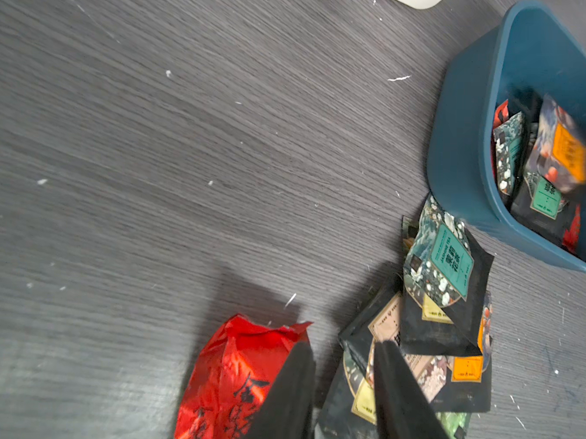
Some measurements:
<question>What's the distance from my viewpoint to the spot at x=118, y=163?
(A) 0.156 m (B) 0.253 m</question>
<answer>A</answer>
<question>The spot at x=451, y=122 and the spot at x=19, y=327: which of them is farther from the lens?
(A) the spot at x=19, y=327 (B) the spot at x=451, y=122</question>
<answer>B</answer>
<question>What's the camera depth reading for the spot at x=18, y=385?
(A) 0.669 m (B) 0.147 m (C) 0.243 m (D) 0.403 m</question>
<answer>B</answer>
